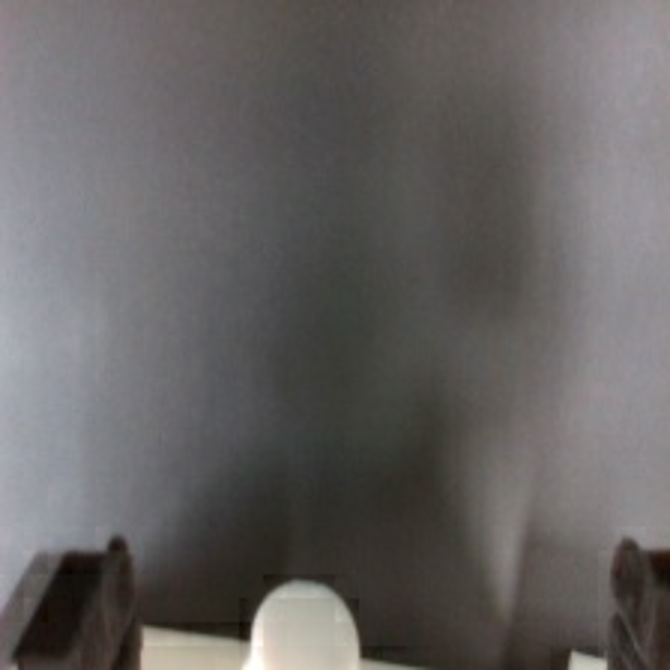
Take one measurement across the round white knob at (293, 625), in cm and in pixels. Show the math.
Physical size ≈ 1.9 cm
Endpoints: (255, 625), (354, 625)
Size in pixels = 354 − 255 = 99 px
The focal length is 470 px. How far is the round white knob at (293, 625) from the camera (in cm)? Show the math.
Depth = focal length × physical size ÷ size in pixels = 470 × 1.9 ÷ 99 = 9.0 cm
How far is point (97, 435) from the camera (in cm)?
11.3
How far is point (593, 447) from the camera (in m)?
0.11
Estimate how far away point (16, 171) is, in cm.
10.2
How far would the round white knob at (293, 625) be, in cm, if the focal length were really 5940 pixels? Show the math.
Depth = focal length × physical size ÷ size in pixels = 5940 × 1.9 ÷ 99 = 114.0 cm
